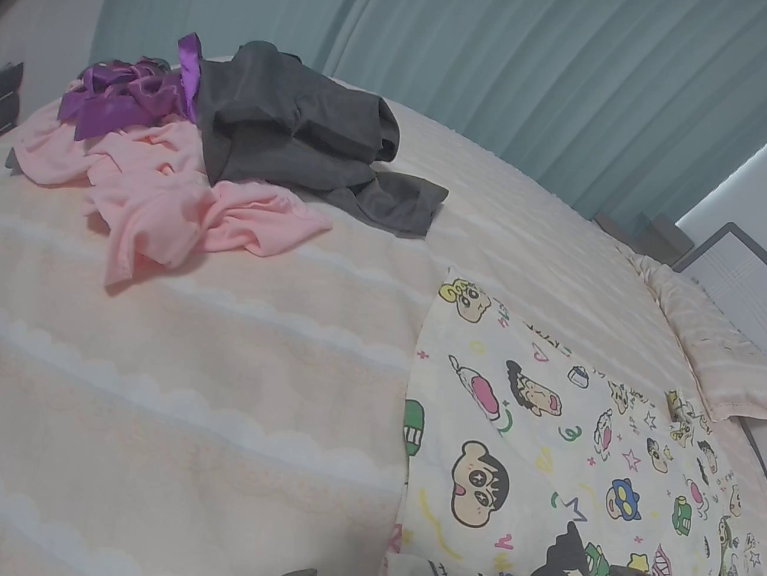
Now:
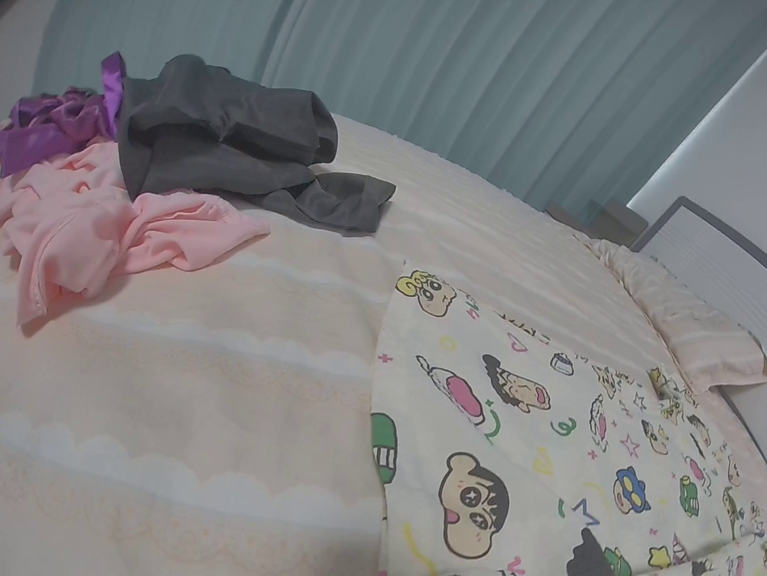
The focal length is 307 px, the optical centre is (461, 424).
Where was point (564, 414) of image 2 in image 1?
[572, 422]
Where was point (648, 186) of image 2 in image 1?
[699, 207]
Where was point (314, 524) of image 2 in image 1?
[351, 479]
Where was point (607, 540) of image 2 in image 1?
[591, 537]
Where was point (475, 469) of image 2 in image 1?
[485, 457]
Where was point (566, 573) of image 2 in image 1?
[546, 556]
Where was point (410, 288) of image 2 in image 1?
[451, 295]
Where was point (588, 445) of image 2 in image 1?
[589, 452]
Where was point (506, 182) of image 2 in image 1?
[557, 186]
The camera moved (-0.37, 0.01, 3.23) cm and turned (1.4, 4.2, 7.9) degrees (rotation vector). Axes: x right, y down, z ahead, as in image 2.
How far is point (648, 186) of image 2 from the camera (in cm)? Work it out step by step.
In image 1: (699, 207)
Lens distortion: too large to triangulate
Estimated depth ~ 117.9 cm
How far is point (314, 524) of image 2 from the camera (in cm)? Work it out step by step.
In image 1: (351, 479)
Lens distortion: too large to triangulate
Estimated depth ~ 10.7 cm
